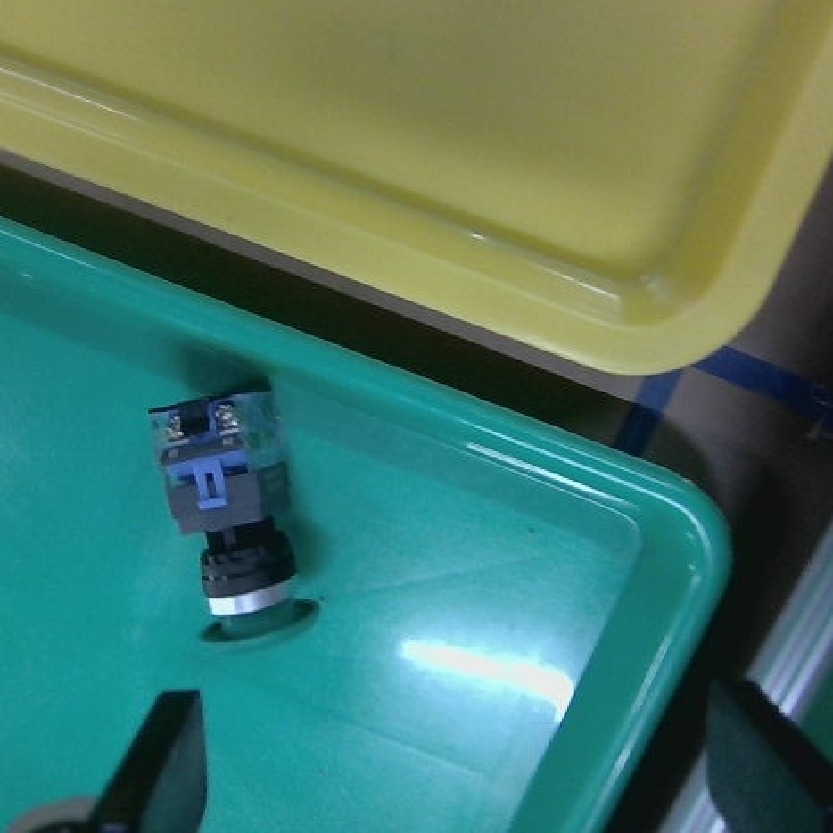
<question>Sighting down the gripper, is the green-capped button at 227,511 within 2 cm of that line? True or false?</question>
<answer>false</answer>
